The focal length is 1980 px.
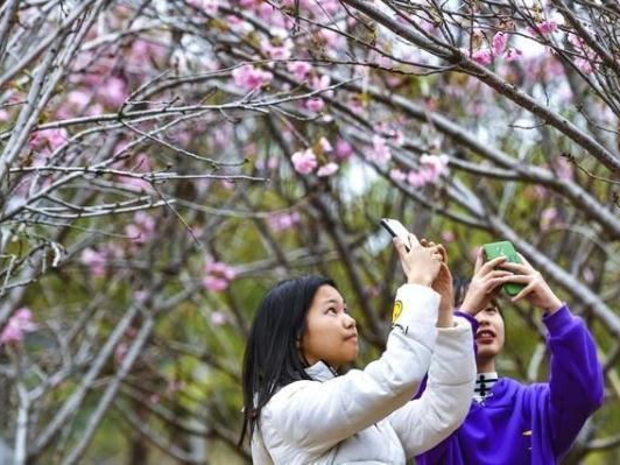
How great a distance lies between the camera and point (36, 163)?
29.1ft

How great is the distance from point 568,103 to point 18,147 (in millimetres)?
7046

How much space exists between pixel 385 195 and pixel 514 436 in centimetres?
958

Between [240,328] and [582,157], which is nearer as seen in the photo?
[582,157]

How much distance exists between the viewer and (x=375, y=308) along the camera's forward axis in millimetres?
15356

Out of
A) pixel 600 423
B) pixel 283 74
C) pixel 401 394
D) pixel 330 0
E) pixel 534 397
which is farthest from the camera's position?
pixel 600 423

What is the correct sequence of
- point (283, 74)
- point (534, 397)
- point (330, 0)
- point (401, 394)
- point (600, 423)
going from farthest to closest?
point (600, 423) → point (330, 0) → point (283, 74) → point (534, 397) → point (401, 394)

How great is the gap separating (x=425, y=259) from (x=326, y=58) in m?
1.21

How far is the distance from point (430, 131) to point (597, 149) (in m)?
5.16

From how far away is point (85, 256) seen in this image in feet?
50.2

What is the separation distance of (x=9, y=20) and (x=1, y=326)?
16.4ft

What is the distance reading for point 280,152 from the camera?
14.4 m

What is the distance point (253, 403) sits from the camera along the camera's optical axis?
535cm

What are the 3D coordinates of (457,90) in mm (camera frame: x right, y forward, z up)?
(1000, 13452, 964)

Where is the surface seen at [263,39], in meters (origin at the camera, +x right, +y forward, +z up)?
(-0.23, 10.07, 0.98)

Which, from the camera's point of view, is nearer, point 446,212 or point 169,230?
point 446,212

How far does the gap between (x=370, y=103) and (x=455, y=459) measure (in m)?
4.96

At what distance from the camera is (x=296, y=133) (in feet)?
30.1

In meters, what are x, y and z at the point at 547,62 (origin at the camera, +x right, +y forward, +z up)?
(1.63, 13.60, 1.17)

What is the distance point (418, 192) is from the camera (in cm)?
1141

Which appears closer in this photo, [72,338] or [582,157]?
[582,157]

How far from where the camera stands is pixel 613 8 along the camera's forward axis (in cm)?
519

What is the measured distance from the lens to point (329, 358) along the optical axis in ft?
17.8
